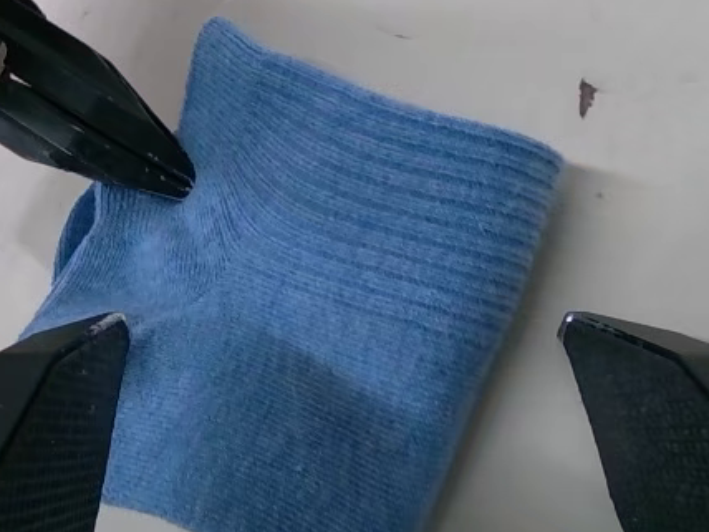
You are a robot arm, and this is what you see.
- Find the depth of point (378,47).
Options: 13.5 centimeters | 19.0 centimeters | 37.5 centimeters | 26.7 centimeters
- 13.5 centimeters
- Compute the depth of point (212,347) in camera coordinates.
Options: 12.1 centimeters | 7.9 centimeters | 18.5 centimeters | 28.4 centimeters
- 12.1 centimeters
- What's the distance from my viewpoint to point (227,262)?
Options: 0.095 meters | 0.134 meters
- 0.134 meters
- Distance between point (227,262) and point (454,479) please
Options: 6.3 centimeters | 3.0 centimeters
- 6.3 centimeters
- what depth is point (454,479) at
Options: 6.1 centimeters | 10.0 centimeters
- 10.0 centimeters
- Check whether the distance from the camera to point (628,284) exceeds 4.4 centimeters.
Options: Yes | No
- Yes
